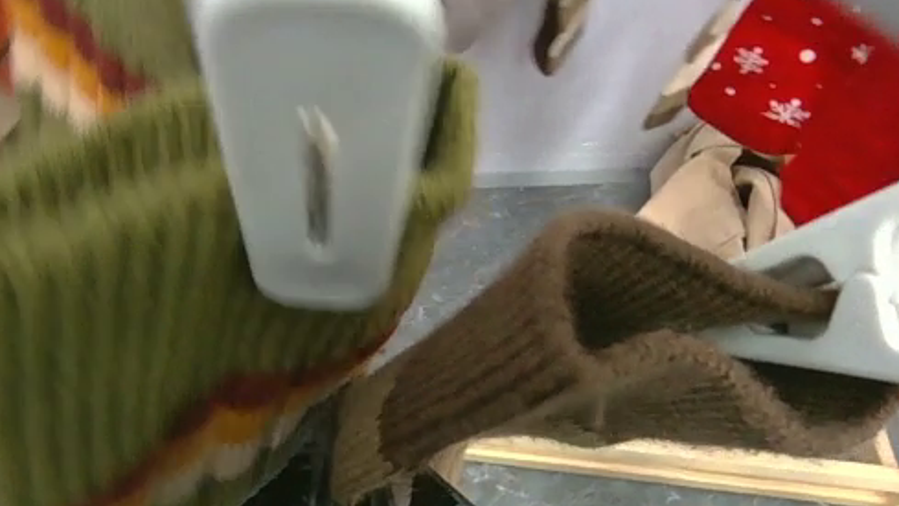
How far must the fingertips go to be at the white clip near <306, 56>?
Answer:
Approximately 4.0in
